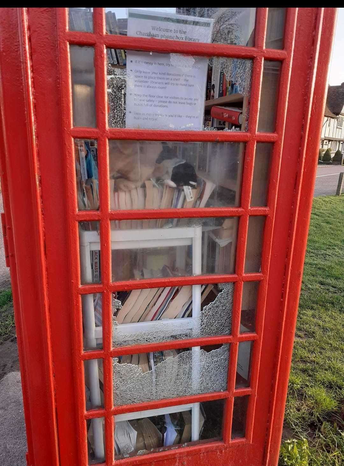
### Please report the distance between the lens and the red book at (227, 114).
1.8m

### From the camera, how far is the glass window pane at (185, 24)?
1.6m

### From where this photo was taken, how far away is the stuffed dog toy at (146, 164)?
1.7m

### I want to know how far the book at (136, 305) is from the camera.
1.8m

### how far away is pixel (294, 157) from the camera in this shot
1.7m

### How far does the camera sit from the black and white stuffed animal at (176, 169)?
1.7m

